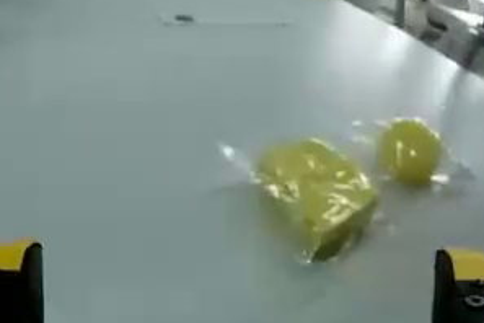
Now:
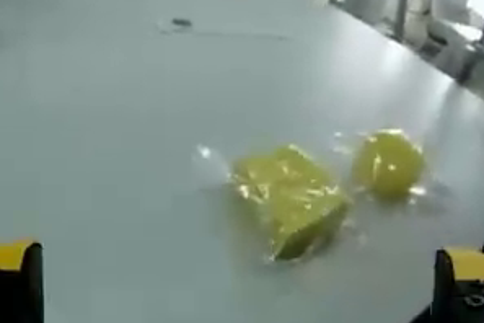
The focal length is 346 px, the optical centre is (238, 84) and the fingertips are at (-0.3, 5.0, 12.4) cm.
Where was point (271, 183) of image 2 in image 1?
[298, 179]
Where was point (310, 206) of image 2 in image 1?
[341, 202]
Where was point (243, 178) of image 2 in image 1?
[270, 177]
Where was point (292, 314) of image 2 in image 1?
[330, 314]
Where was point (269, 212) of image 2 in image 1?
[300, 211]
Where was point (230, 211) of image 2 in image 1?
[256, 210]
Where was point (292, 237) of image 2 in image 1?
[326, 236]
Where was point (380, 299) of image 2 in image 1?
[414, 290]
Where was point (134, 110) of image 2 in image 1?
[144, 108]
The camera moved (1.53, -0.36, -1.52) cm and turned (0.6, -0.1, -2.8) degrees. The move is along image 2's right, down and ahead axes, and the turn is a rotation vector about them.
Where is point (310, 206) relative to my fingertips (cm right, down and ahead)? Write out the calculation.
Same point in image 1: (341, 202)
Lens distortion: too large to triangulate
Depth ≈ 26.6 cm
Right of the camera ≈ 5.8 cm
Down from the camera ≈ 10.0 cm
Offset = (right, down, depth) - fingertips = (5.8, 10.0, 26.6) - (-0.3, 5.0, 12.4) = (6.1, 5.0, 14.2) cm
Is that point where the fingertips would close? no
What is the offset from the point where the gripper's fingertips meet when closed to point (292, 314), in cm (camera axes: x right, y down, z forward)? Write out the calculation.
Same point in image 1: (330, 314)
Lens distortion: too large to triangulate
Depth ≈ 20.9 cm
Right of the camera ≈ 3.9 cm
Down from the camera ≈ 16.7 cm
Offset = (right, down, depth) - fingertips = (3.9, 16.7, 20.9) - (-0.3, 5.0, 12.4) = (4.2, 11.7, 8.5) cm
Is that point where the fingertips would close? no
